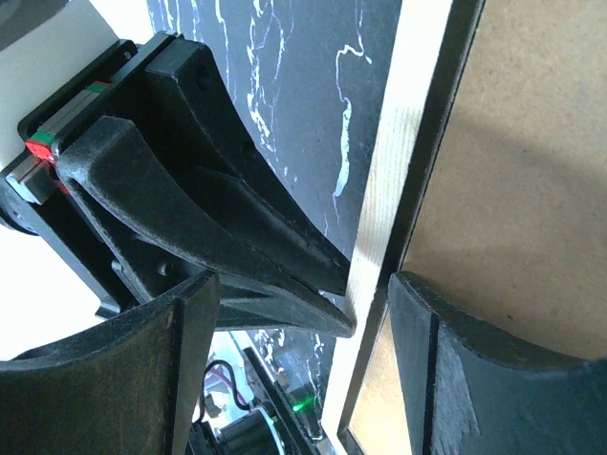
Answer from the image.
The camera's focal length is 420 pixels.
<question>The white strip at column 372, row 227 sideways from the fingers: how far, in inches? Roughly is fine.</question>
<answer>right 1 in</answer>
